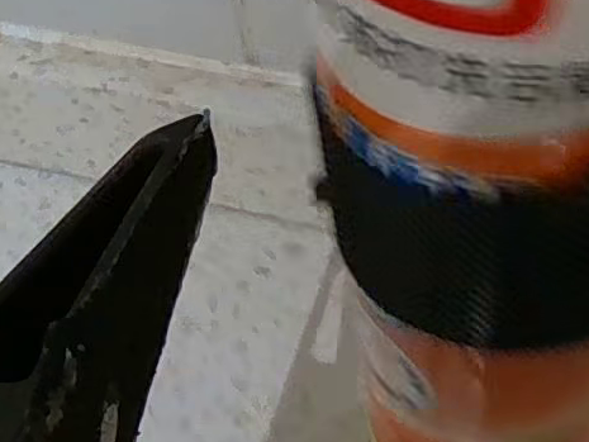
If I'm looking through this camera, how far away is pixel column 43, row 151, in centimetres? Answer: Estimated at 28.0cm.
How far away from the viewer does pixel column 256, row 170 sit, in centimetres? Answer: The camera is 26.1cm from pixel column 256, row 170.
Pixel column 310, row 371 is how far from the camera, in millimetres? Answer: Roughly 222mm.
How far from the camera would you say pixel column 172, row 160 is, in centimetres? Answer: Maybe 11.2cm.
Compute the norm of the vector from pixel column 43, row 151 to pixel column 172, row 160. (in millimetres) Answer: About 180mm apart.
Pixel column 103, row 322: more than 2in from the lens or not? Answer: Yes.
